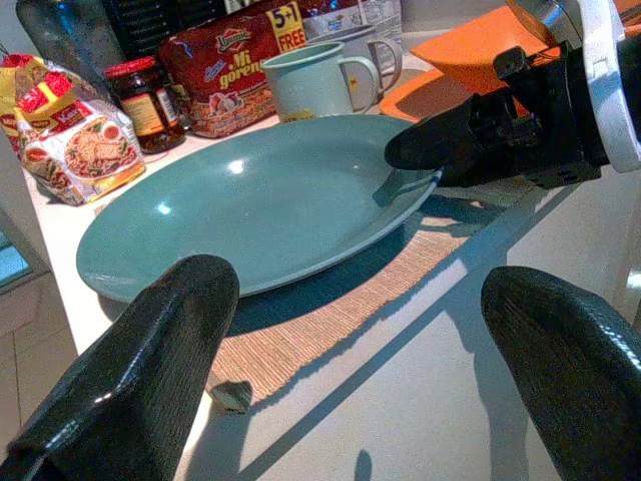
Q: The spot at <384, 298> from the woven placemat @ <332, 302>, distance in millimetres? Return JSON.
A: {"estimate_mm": 25}
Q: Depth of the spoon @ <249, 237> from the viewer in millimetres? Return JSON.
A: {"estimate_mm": null}
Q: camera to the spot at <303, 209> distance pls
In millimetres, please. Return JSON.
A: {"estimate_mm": 279}
